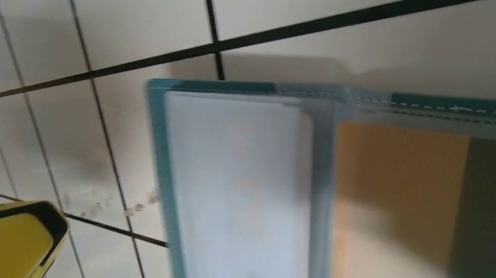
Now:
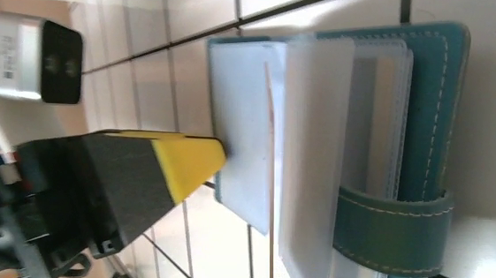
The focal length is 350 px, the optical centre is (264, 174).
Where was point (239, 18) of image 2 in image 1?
[217, 41]
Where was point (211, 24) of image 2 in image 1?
[165, 48]
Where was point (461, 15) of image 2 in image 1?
out of view
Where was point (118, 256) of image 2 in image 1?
out of view
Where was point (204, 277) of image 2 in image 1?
out of view
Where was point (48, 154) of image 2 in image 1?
out of view
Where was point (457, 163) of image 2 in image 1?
out of view
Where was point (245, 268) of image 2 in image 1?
out of view
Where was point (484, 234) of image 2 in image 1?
out of view
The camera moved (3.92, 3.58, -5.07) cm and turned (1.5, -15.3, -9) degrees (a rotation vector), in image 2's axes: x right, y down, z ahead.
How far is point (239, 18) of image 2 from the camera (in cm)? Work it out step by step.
Match in image 1: (217, 41)
Lens distortion: small
Corrected for the turn = (217, 41) rotated by (-1.5, 15.3, 9) degrees = (331, 52)
Disparity in x = 331 - 239 = 92 px
Pixels from centre = 331 - 264 = 67 px
Depth = (focal length * move right - pixels from centre * move ahead) / disparity = (350 * 3.92 - 67 * (-5.07)) / 92 = (1372 - (-339.69)) / 92 = 1711.69 / 92 = 18.6 cm
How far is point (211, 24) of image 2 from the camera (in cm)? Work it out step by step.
Match in image 1: (165, 48)
Lens distortion: small
Corrected for the turn = (165, 48) rotated by (-1.5, 15.3, 9) degrees = (280, 56)
Disparity in x = 280 - 211 = 69 px
Pixels from centre = 280 - 264 = 16 px
Depth = (focal length * move right - pixels from centre * move ahead) / disparity = (350 * 3.92 - 16 * (-5.07)) / 69 = (1372 - (-81.12)) / 69 = 1453.12 / 69 = 21.1 cm
